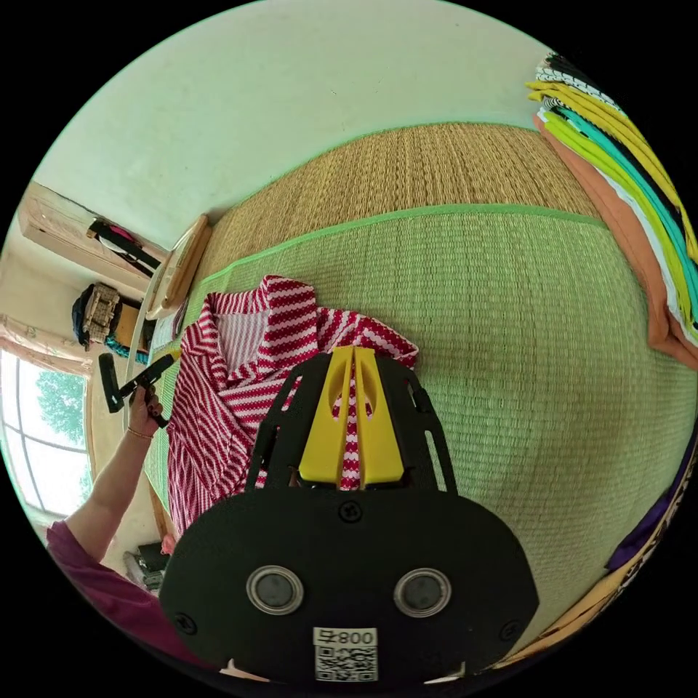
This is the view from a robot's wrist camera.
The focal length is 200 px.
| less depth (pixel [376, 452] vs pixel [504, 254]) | pixel [376, 452] |
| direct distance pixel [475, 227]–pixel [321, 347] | 22 cm |
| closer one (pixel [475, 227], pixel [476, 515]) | pixel [476, 515] |
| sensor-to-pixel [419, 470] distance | 6 cm |
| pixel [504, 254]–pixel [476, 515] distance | 22 cm |
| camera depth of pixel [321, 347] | 22 cm |
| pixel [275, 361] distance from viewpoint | 24 cm |
